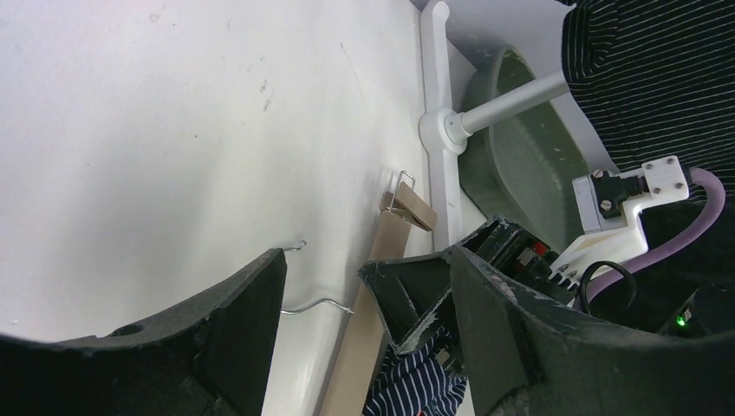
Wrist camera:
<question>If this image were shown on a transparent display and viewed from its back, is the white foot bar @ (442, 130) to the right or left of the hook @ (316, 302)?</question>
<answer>Left</answer>
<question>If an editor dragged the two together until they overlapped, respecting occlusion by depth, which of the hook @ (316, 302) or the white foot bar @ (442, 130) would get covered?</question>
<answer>The white foot bar</answer>
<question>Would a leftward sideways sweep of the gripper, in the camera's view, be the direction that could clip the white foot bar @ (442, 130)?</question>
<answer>No</answer>
